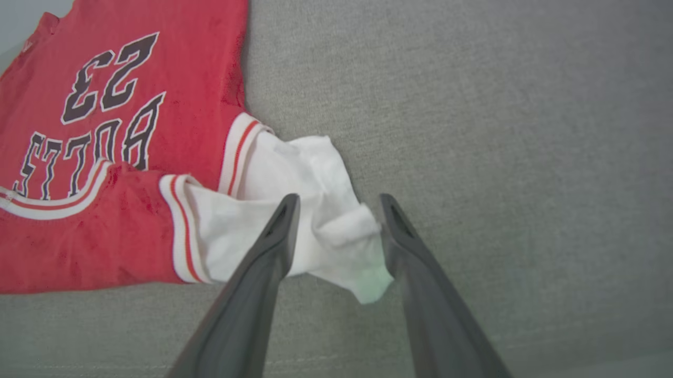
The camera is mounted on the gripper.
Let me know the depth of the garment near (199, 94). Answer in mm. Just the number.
185
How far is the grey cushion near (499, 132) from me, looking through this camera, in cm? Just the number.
13.7
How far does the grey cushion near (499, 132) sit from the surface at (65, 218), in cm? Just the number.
28.5
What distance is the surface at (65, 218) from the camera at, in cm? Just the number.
17.1
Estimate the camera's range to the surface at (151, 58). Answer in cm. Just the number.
21.7
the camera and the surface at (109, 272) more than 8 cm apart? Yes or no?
Yes
